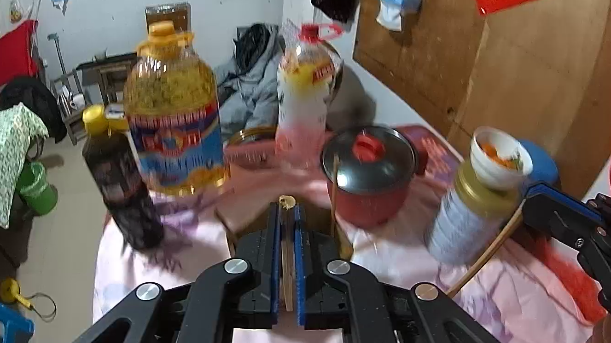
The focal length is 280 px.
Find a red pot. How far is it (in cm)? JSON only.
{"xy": [369, 177], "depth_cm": 43.9}
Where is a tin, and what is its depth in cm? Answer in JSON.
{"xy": [470, 219], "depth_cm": 37.4}
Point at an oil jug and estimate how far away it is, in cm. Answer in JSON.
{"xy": [173, 127], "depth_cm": 41.6}
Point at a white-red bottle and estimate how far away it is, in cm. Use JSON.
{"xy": [302, 104], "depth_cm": 49.7}
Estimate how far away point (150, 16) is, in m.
1.995
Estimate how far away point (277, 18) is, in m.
2.360
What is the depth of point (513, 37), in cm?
48.6
